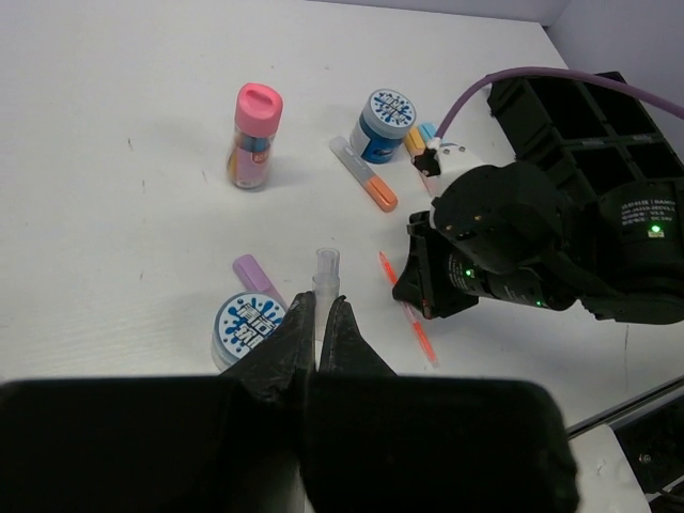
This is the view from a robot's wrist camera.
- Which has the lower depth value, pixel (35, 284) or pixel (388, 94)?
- Pixel (35, 284).
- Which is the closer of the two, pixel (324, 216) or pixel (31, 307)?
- Pixel (31, 307).
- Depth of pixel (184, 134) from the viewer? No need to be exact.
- About 48 cm.
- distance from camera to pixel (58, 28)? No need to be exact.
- About 49 cm.
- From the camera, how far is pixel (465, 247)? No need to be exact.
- About 28 cm.
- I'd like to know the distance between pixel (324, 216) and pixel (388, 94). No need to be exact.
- About 17 cm.
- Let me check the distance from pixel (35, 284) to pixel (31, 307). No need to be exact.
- About 2 cm.
